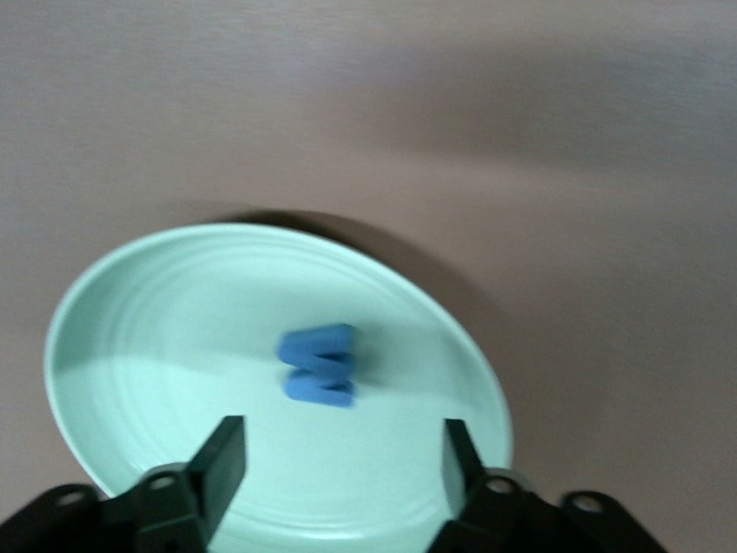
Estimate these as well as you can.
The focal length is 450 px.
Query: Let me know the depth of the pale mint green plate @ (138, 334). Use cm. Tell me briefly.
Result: 19.2 centimeters or so.
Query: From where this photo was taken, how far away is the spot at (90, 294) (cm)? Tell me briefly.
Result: 17.2 centimeters, roughly.
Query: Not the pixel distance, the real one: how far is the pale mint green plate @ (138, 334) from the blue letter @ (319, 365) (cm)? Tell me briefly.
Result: It's about 8.0 centimeters.
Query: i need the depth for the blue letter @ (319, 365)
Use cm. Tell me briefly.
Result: Estimated at 18.6 centimeters.
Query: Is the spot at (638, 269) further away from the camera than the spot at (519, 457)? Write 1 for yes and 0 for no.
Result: 0
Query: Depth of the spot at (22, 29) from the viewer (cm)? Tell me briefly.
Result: Looks like 15.2 centimeters.
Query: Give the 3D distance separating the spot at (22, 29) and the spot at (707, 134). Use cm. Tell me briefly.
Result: About 23.0 centimeters, straight-line.
